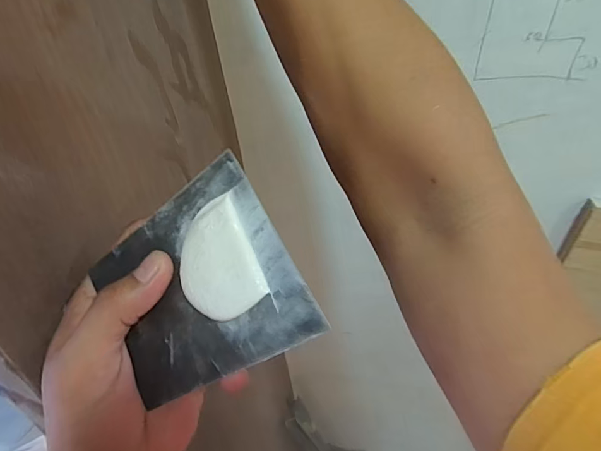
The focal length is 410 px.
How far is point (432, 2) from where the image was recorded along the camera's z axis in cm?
36.0

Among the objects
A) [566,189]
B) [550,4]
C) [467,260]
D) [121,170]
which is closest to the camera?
[467,260]

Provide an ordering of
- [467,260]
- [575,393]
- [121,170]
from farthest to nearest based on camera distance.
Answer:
[121,170] > [467,260] > [575,393]

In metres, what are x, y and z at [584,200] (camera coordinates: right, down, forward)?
(0.302, -0.026, 0.438)

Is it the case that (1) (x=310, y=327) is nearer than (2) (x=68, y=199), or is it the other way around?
(1) (x=310, y=327)

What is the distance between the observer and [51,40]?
212 millimetres

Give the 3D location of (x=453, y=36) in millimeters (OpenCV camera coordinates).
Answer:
(138, -170, 371)

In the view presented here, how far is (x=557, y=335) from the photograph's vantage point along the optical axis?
178 mm

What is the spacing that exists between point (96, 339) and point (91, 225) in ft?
0.281

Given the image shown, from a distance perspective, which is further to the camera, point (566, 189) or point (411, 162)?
point (566, 189)

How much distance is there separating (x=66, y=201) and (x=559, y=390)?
0.254m

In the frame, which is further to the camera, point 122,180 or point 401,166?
point 122,180

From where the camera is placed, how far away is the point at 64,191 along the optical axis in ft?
0.733

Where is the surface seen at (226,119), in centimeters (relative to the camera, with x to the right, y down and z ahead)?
(-8.0, -11.4, 44.3)

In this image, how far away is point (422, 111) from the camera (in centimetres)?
20.8

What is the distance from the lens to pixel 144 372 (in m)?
0.201

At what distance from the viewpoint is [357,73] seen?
0.218 metres

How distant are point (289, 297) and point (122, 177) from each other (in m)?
0.155

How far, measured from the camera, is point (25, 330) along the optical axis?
20.2 cm

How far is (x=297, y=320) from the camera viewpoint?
0.183 m

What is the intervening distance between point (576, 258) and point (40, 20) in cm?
52.4

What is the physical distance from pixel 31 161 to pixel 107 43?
0.319 ft

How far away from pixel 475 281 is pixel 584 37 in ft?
0.958
